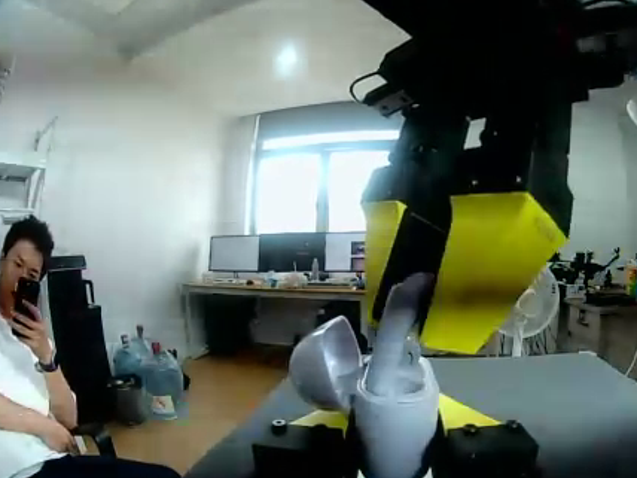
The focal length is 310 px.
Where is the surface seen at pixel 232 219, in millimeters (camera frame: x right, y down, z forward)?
(-936, -222, 3326)

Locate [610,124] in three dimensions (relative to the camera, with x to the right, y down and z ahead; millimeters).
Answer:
(2831, -1348, 1999)

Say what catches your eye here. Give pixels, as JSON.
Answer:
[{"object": "white earbud case", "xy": [383, 407]}]

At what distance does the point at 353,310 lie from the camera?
2.224 meters

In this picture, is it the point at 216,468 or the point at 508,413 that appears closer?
the point at 216,468

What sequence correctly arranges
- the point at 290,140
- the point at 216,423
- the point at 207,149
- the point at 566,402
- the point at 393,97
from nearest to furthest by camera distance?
1. the point at 393,97
2. the point at 566,402
3. the point at 216,423
4. the point at 207,149
5. the point at 290,140

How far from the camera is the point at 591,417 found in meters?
0.259

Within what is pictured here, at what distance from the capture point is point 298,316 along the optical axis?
2.991 metres

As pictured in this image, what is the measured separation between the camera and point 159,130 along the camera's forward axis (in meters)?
2.405

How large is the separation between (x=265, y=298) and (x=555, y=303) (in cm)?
264.4

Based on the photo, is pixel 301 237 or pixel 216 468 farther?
pixel 301 237

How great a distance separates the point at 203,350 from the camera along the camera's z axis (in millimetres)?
2865

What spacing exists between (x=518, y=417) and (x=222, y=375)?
2422 mm

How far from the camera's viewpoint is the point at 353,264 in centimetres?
257.7

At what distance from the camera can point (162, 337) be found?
239.7 centimetres

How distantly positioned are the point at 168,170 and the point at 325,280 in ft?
5.648

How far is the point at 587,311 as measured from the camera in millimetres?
1130

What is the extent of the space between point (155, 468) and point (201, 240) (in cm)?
264.2
